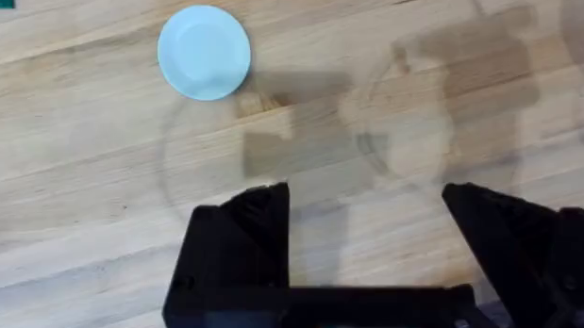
Q: How far off is the spot at pixel (x=292, y=115) from whoever took this picture? I need it in m.
A: 0.456 meters.
Q: How far off is the blue plate at (x=204, y=52) from whoever took this picture? I need it in m.
A: 0.433 meters.
Q: How far off is the spot at pixel (x=19, y=195) from whoever took this picture? I need it in m.
A: 0.445 meters.
Q: How far off is the spot at pixel (x=519, y=186) from whoever took this picture? I need it in m.
A: 0.494 meters.
